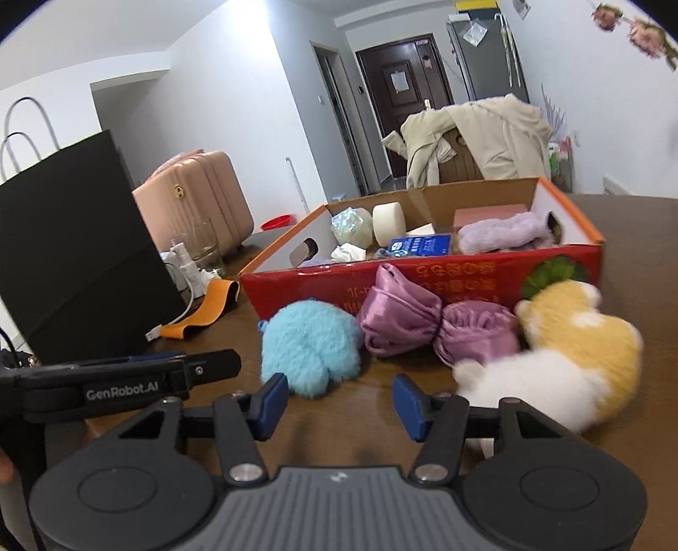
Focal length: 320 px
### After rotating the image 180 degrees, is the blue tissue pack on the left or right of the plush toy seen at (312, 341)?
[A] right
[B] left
B

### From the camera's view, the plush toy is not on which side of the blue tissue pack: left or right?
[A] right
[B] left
A

